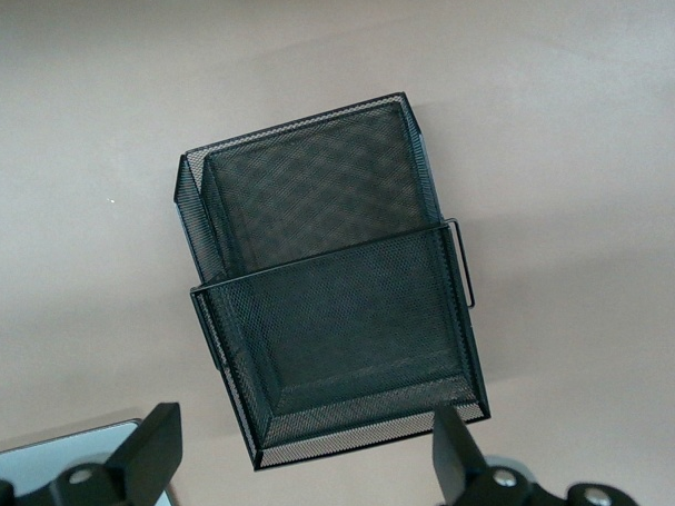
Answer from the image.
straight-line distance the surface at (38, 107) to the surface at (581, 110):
66 cm
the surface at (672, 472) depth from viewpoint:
59 cm
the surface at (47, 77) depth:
52 cm
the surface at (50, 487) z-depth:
10 cm
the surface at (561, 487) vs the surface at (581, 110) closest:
the surface at (581, 110)
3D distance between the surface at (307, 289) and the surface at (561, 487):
46 cm
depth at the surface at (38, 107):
53 cm
